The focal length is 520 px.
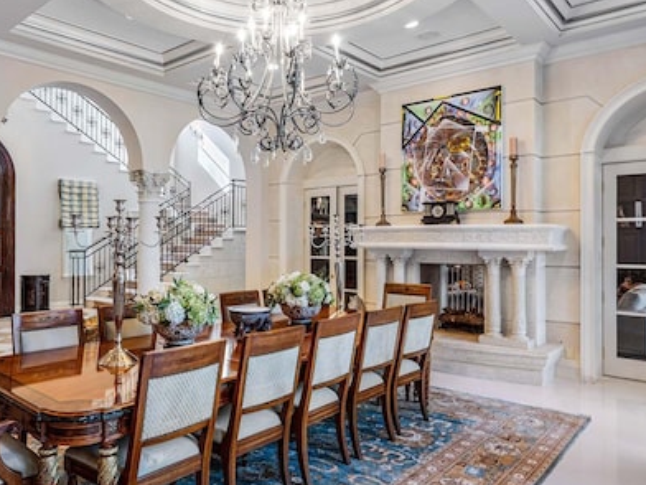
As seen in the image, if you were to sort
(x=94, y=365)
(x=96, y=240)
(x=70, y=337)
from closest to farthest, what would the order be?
(x=94, y=365) → (x=70, y=337) → (x=96, y=240)

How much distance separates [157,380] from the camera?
6.65 feet

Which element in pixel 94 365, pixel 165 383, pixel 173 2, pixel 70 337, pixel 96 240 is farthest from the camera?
pixel 96 240

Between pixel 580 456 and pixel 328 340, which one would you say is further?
pixel 580 456

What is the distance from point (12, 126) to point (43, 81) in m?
4.00

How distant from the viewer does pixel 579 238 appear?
17.3ft

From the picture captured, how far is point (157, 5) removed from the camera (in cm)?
408

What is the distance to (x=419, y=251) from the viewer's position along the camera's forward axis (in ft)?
19.5

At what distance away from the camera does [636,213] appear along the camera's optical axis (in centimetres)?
526

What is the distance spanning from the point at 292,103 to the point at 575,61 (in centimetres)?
320

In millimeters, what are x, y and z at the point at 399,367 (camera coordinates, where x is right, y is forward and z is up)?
(516, 3721, -863)

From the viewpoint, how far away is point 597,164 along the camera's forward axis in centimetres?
534

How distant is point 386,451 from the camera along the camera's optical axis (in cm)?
344

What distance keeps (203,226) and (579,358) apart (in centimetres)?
682

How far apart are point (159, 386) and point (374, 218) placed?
4555 mm

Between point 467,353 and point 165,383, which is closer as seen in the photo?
point 165,383

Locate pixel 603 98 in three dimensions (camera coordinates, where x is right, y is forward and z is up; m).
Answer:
(2.58, 5.16, 1.34)

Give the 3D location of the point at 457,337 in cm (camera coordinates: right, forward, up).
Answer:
(138, 568, -99)

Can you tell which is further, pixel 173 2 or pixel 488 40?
pixel 488 40

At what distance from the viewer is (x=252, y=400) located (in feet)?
8.21

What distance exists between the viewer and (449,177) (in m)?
5.73

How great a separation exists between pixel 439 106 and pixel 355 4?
5.51 ft

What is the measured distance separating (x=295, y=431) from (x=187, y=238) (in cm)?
698
